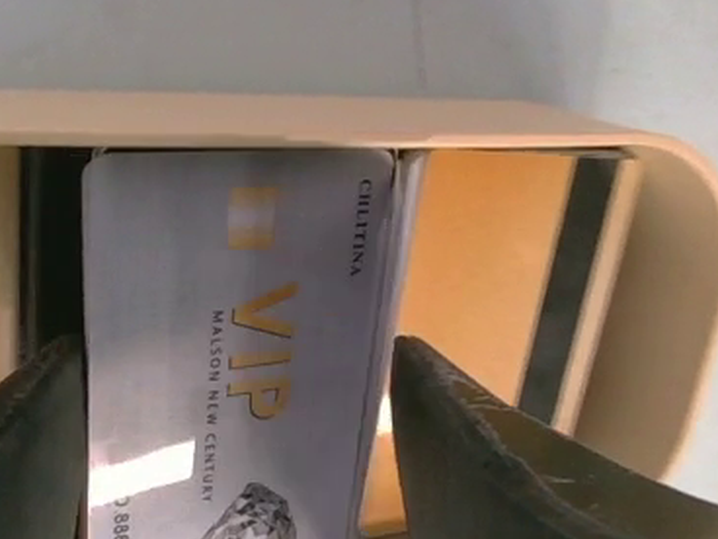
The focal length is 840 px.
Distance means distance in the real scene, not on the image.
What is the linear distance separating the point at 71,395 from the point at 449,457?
0.057 meters

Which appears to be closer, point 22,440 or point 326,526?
point 22,440

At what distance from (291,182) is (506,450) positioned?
0.057 m

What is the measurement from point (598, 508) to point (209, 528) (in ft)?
0.295

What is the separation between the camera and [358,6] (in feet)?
0.559

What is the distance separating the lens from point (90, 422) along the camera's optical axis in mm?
131

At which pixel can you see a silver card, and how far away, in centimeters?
(227, 270), 13.5 centimeters

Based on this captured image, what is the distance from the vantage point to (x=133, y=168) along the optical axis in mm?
121

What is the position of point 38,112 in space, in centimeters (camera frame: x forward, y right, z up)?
(12.4, -5.0, 2.4)

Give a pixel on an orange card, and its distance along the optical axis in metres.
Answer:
(469,270), 0.170 metres

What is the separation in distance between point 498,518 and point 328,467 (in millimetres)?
74

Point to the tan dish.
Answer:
(198,114)

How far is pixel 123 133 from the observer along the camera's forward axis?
116mm

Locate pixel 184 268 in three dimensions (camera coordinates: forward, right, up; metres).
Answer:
(0.132, -0.028, 0.000)

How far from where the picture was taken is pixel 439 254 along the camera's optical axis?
16.6 cm

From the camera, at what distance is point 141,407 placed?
0.135 m

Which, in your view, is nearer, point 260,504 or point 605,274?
point 260,504

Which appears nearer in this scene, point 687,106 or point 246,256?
point 246,256

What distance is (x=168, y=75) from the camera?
0.157 m

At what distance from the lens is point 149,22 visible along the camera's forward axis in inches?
5.95
